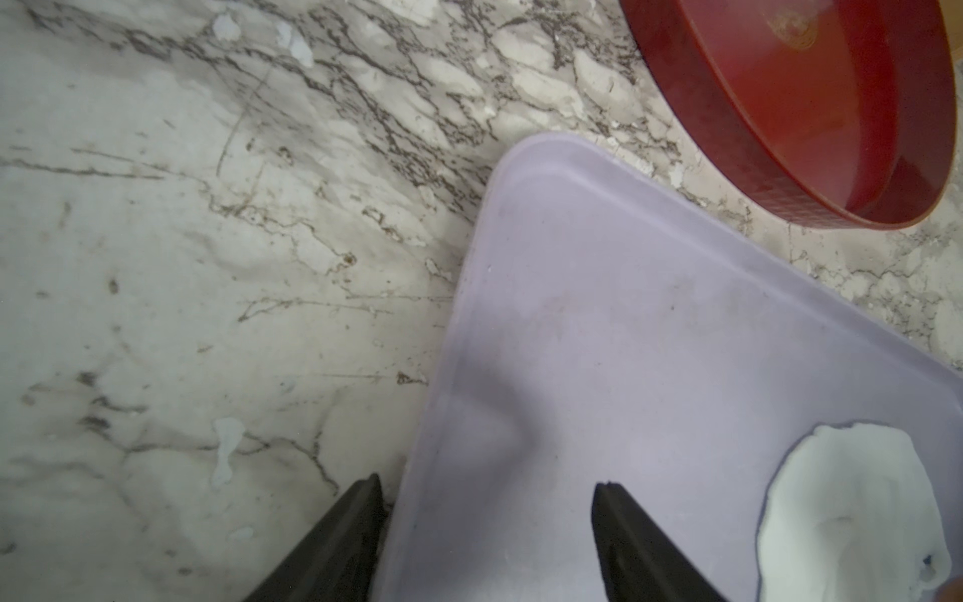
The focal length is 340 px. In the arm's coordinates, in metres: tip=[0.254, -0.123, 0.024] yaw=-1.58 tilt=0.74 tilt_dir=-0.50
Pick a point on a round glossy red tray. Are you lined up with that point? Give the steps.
Round glossy red tray: pixel (807, 91)
Going straight down, the gripper lands at: (471, 484)
Gap right in the picture ≈ 0.217 m
Gap up in the picture ≈ 0.192 m
Picture right, in the arm's axes = (cos(yaw), sin(yaw)) = (cos(-1.58), sin(-1.58)) = (-0.009, -1.000)
Picture up, in the arm's axes = (-sin(yaw), cos(yaw)) = (1.000, -0.009)
Move = gap right × picture right + gap up × picture up = 0.217 × (-0.009, -1.000) + 0.192 × (1.000, -0.009) = (0.190, -0.219) m
New position = tip + move = (0.254, -0.123) + (0.190, -0.219) = (0.444, -0.342) m
Distance to move = √(0.190² + (-0.219)²) = 0.290 m
Lined up (within 0.02 m)? 0.290 ≥ 0.02, so no
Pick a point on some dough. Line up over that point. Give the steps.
Dough: pixel (850, 542)
Going straight down, the gripper lands at: (471, 484)
Gap right in the picture ≈ 0.194 m
Gap up in the picture ≈ -0.045 m
Picture right, in the arm's axes = (cos(yaw), sin(yaw)) = (cos(-1.58), sin(-1.58)) = (-0.009, -1.000)
Picture up, in the arm's axes = (-sin(yaw), cos(yaw)) = (1.000, -0.009)
Move = gap right × picture right + gap up × picture up = 0.194 × (-0.009, -1.000) + (-0.045) × (1.000, -0.009) = (-0.047, -0.194) m
New position = tip + move = (0.254, -0.123) + (-0.047, -0.194) = (0.207, -0.317) m
Distance to move = √((-0.047)² + (-0.194)²) = 0.200 m
Lined up before the move (within 0.02 m)? 0.200 ≥ 0.02, so no
